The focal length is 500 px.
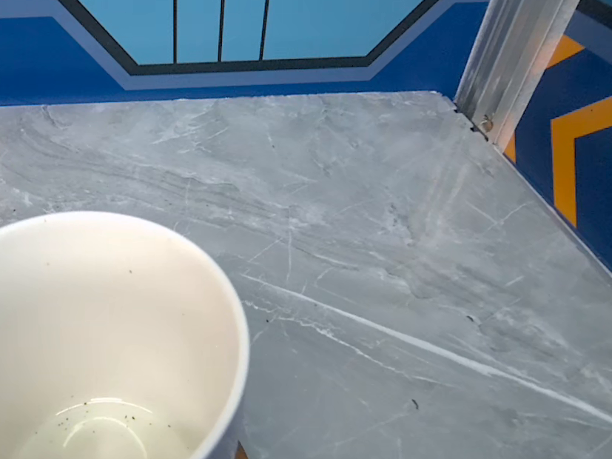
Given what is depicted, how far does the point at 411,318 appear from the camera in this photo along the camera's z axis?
0.270 meters

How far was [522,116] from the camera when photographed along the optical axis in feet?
1.633

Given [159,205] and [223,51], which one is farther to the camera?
[223,51]

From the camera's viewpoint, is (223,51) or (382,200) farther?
(223,51)

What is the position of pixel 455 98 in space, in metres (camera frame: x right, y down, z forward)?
(0.122, -0.105, 0.521)

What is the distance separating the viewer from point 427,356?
0.254 metres

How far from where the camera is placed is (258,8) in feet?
1.394

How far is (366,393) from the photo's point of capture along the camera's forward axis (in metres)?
0.229

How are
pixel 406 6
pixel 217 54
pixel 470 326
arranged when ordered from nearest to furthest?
pixel 470 326 → pixel 217 54 → pixel 406 6

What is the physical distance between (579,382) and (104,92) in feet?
1.233

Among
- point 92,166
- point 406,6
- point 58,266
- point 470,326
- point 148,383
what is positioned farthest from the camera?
point 406,6

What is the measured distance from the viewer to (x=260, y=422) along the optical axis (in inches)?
8.13

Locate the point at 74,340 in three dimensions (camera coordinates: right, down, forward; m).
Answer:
(-0.078, 0.035, 0.152)

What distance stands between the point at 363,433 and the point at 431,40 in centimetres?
35.9

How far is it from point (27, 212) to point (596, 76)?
0.397 metres

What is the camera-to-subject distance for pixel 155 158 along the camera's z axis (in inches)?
13.52

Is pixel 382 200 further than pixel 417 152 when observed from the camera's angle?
No

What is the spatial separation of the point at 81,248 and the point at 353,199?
0.736 ft

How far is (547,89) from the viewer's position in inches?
18.62

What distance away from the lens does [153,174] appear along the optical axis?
1.080ft

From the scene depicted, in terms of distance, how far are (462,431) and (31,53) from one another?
39.1 cm

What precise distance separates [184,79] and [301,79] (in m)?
0.102

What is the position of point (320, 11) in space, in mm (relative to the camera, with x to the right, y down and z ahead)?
(4, -160, 442)
